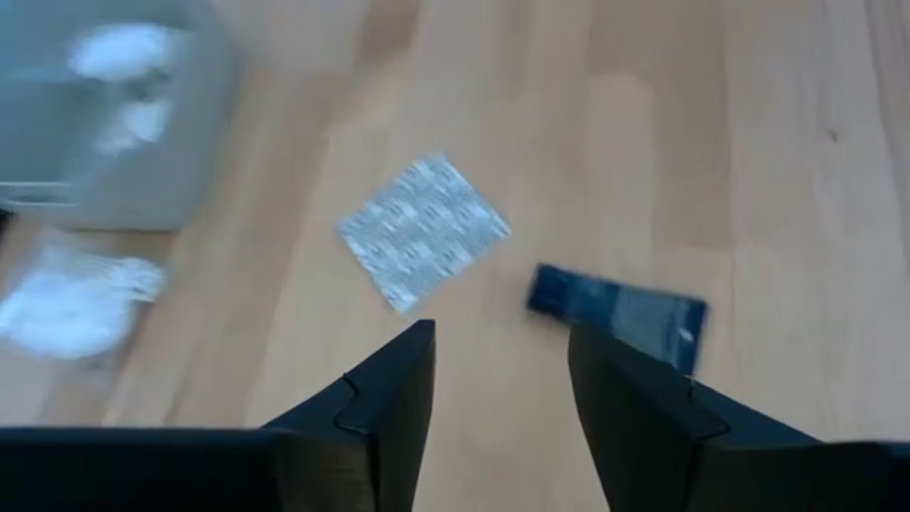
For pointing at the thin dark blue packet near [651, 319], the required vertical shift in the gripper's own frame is down.
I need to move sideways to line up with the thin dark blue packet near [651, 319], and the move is 10 centimetres right.
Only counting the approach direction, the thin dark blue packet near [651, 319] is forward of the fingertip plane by 14 centimetres.
